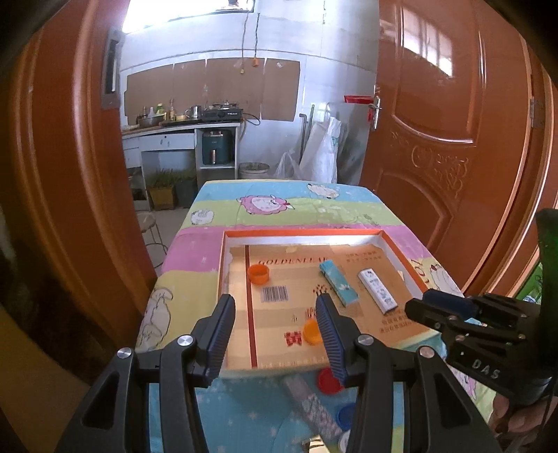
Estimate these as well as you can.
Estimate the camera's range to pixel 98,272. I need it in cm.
15.9
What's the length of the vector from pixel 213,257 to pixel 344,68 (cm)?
230.4
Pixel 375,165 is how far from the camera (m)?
0.963
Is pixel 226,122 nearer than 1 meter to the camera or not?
no
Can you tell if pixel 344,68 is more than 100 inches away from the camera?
no
